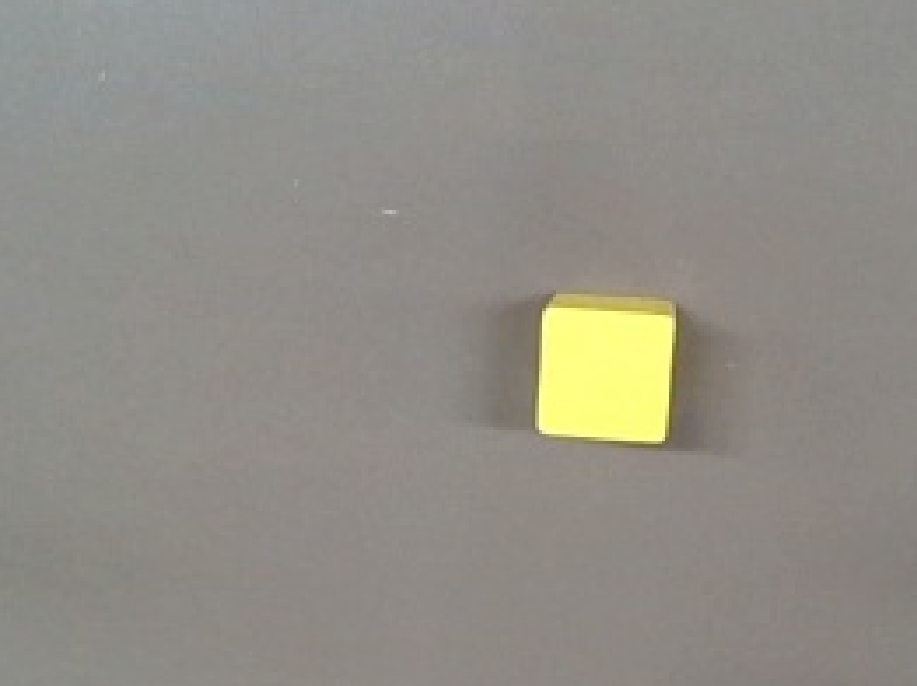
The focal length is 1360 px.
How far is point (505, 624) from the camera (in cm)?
59.8
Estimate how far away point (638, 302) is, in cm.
55.1
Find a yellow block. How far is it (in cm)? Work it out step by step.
Position in the image: (607, 348)
Edge pixels: (601, 437), (611, 298)
Apparent span = √((611 − 601)² + (437 − 298)²) = 139 px
Actual span ≈ 5.4 cm
Distance from the camera = focal length × actual span ÷ apparent span = 1360 × 5.4 ÷ 139 = 52.8 cm
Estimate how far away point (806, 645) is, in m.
0.58
